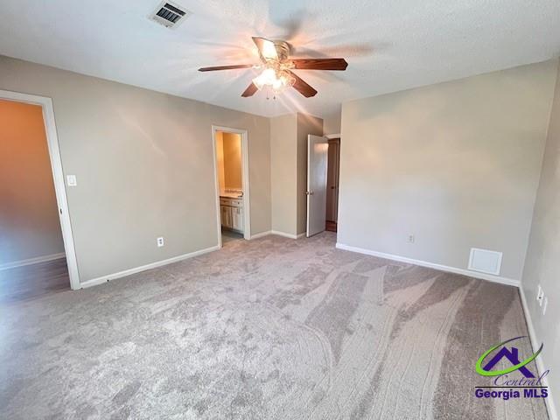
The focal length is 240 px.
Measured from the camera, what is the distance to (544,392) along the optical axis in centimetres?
142

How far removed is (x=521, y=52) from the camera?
2115 millimetres

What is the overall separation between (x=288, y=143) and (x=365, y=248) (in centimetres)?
237

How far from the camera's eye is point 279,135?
182 inches

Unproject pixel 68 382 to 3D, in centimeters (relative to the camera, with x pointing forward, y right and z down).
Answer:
(152, -137, 112)

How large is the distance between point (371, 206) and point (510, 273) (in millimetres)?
1736

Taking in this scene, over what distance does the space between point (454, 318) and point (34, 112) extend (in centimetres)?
572

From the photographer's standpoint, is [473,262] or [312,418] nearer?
[312,418]

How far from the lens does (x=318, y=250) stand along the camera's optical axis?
3.96 m

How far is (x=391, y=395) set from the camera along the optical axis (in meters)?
1.42

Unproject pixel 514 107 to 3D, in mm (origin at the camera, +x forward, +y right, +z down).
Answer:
(2488, 2487, -1088)

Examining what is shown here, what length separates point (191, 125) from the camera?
11.5 ft

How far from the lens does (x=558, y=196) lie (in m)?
1.76

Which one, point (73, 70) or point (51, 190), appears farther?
point (51, 190)

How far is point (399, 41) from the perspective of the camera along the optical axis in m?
1.94

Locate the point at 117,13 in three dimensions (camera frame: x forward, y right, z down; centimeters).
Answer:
(161, -111, -134)

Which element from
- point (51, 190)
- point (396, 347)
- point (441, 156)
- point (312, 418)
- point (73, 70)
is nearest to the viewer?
point (312, 418)

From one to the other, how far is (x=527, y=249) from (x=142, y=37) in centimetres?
425

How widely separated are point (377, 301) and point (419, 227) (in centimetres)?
139

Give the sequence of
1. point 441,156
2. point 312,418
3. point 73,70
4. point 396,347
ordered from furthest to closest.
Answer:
point 441,156 > point 73,70 > point 396,347 > point 312,418

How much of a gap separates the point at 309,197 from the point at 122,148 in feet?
10.0

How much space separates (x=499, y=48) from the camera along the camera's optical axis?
6.73 ft
